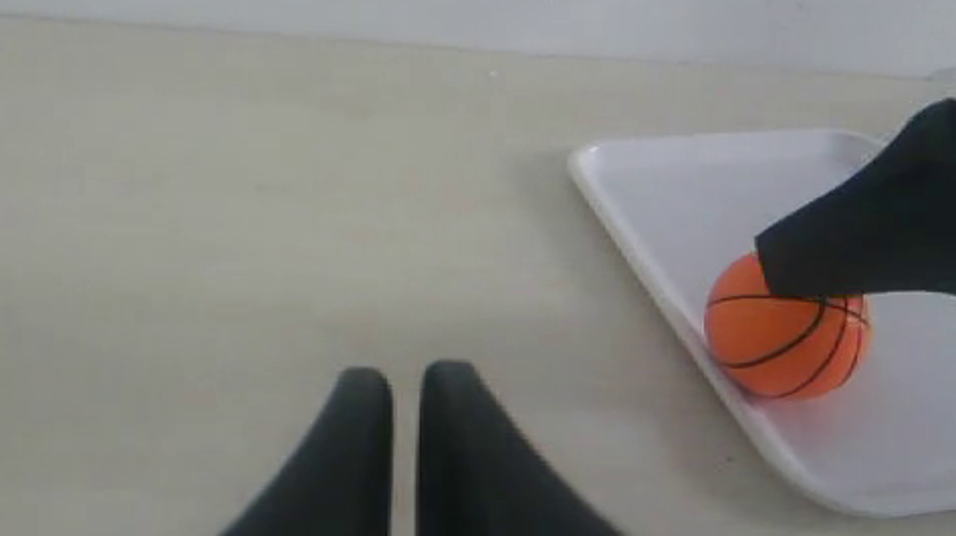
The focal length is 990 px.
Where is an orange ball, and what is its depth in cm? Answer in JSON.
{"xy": [783, 347], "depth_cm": 38.7}
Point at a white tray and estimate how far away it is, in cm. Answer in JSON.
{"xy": [940, 424], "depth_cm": 40.9}
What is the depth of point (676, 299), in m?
0.46
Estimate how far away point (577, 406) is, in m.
0.40
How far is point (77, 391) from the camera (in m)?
0.39
